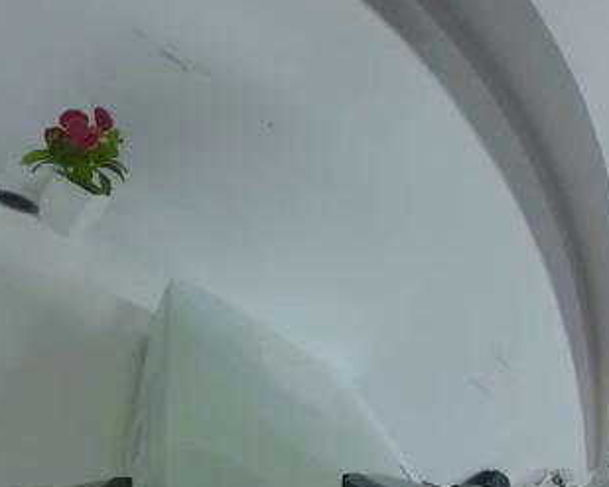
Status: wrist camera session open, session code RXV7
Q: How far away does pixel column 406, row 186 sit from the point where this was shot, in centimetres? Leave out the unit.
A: 60.1
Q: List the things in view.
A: A potted plant with red flowers, a pale box-like object, a white object with a dark end, a white surface with a curved grey edge, and some dark items at the bottom.
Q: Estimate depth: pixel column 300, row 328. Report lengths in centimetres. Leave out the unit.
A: 57.7
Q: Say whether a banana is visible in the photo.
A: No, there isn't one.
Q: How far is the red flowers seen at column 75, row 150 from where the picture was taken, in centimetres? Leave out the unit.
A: 30.6
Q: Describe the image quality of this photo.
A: The photo is bright but soft, with pale surfaces that show little detail.
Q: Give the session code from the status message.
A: RXV7
